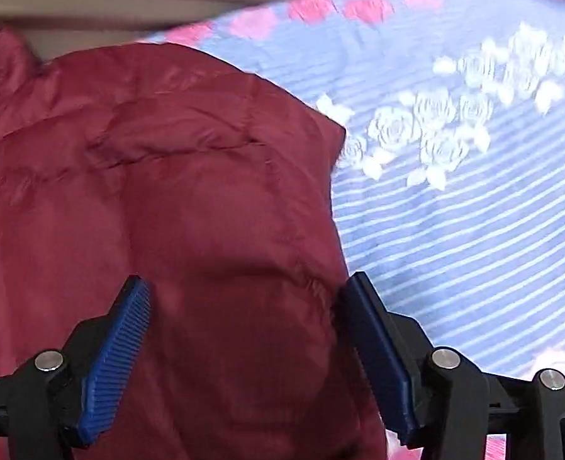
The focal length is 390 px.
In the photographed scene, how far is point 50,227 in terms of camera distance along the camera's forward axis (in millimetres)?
147

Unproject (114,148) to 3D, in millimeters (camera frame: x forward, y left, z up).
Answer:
(158, 74, 35)

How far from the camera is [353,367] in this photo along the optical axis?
121 mm

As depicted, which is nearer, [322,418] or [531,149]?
[322,418]

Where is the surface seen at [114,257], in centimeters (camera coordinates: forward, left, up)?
(14.2, 6.5, -1.2)

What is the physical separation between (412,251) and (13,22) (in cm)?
29.6

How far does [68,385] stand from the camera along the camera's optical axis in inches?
2.75

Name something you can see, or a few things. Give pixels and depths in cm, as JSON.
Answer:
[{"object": "jacket", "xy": [56, 254], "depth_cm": 14.2}]

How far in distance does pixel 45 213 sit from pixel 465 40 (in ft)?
0.805

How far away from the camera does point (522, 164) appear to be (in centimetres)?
16.2

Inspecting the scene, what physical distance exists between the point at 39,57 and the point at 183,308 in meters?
0.245

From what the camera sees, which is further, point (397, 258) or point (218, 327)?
point (397, 258)

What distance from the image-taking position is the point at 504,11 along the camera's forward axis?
19.9cm

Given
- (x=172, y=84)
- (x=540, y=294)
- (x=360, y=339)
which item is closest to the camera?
(x=360, y=339)

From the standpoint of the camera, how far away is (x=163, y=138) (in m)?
0.156

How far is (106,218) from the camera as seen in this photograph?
0.148 meters

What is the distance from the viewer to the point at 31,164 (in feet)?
0.523

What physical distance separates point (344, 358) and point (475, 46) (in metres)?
0.188
